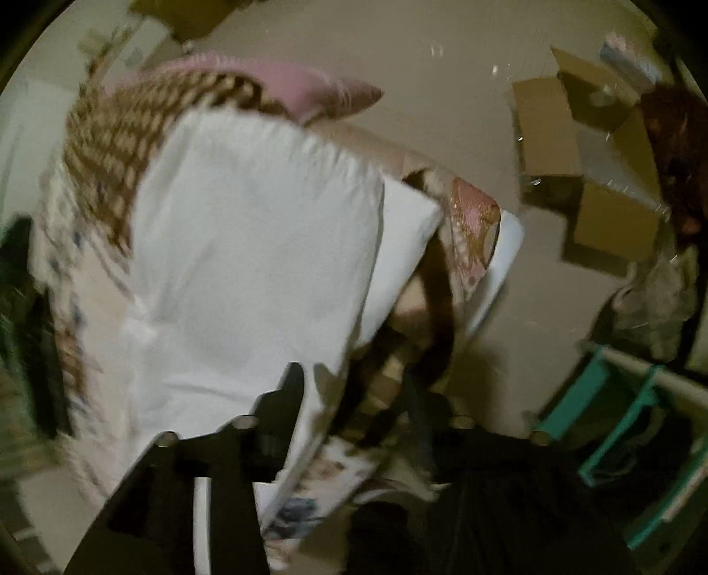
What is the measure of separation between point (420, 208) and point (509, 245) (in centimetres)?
22.3

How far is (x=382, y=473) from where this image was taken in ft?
1.991

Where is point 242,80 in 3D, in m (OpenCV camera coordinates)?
(-0.087, -0.174, 0.148)

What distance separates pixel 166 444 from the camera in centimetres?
6.1

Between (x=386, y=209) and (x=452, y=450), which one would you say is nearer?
(x=452, y=450)

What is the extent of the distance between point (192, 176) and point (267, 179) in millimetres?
54

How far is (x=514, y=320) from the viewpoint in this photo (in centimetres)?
53.0

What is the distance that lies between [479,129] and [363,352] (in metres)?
0.693

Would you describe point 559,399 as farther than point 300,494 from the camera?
Yes

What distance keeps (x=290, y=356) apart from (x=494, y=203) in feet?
0.489

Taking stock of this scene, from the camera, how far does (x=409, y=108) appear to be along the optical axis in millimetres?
593

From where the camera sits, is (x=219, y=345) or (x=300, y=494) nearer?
(x=219, y=345)

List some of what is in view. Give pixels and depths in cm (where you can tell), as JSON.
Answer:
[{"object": "teal rack", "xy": [620, 412]}, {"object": "brown checked blanket", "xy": [111, 146]}, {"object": "pink pillow", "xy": [283, 84], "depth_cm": 15.9}, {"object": "white pant legs", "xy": [248, 274], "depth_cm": 13.8}]

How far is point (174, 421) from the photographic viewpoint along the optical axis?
16.3cm

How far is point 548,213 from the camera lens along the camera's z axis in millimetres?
506

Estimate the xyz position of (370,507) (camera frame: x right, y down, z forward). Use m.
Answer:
(0.045, 0.559, 0.583)

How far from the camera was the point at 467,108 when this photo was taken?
0.551 m

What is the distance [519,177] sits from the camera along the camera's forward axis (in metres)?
0.528
